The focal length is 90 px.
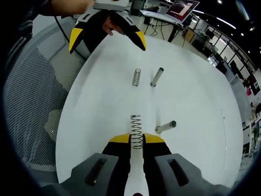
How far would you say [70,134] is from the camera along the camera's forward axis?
126 mm

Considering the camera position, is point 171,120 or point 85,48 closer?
point 171,120

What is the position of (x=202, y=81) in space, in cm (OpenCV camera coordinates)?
(31.9, -7.4, 30.7)

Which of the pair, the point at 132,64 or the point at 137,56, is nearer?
the point at 132,64

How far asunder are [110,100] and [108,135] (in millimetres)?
74

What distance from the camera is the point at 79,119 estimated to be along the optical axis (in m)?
0.147

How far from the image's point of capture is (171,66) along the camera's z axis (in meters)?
0.295

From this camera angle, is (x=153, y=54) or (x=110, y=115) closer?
(x=110, y=115)

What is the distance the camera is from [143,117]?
176 mm

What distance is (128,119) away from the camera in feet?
0.555

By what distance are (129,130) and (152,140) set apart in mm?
78

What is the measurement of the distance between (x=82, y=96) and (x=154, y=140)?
173 mm

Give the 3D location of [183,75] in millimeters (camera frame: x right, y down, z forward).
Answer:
(184, -81, 283)

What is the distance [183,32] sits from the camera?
3.378 metres

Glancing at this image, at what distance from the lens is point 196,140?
0.165 metres

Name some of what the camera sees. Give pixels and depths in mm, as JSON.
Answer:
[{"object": "bench", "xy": [102, 102], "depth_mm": 176}, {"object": "small coiled steel spring", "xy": [135, 124], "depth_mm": 165}]

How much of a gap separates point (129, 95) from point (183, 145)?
0.175 meters

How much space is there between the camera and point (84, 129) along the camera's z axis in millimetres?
140
